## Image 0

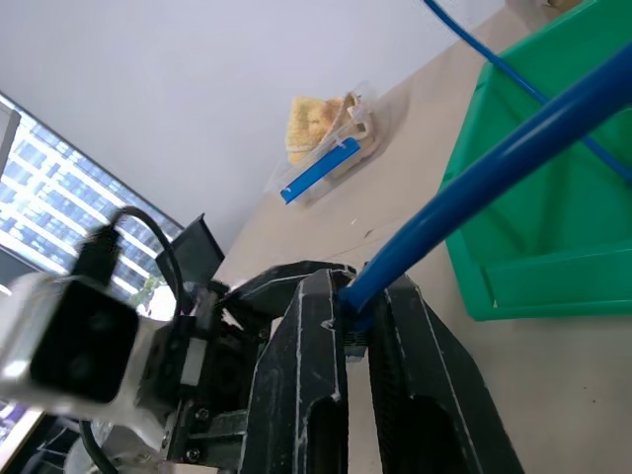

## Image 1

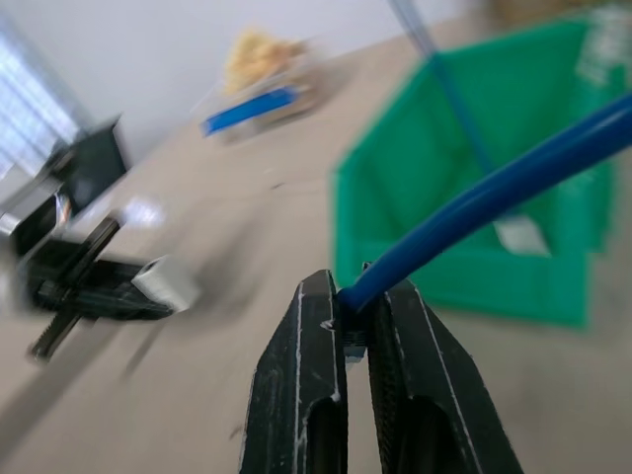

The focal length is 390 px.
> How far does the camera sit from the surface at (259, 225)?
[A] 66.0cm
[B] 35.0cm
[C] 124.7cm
[B] 35.0cm
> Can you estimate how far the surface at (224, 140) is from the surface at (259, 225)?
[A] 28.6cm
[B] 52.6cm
[A] 28.6cm
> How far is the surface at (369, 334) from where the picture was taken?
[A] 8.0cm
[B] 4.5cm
[A] 8.0cm
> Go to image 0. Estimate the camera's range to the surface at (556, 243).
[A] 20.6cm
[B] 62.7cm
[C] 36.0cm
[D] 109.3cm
[A] 20.6cm
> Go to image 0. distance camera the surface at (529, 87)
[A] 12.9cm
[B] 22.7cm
[B] 22.7cm
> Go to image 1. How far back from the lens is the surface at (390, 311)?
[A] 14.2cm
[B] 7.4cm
[B] 7.4cm
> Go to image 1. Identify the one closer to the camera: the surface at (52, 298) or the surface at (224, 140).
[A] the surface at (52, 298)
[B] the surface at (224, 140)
[A] the surface at (52, 298)
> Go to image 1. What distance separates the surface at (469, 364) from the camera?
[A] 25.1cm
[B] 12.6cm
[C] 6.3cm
[C] 6.3cm
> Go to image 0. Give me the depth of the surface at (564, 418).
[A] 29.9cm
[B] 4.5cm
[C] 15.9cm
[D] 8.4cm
[C] 15.9cm
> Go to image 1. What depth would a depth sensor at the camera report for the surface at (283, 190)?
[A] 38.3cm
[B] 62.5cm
[A] 38.3cm
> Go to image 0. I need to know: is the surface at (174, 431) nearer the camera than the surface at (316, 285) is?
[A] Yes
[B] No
[B] No
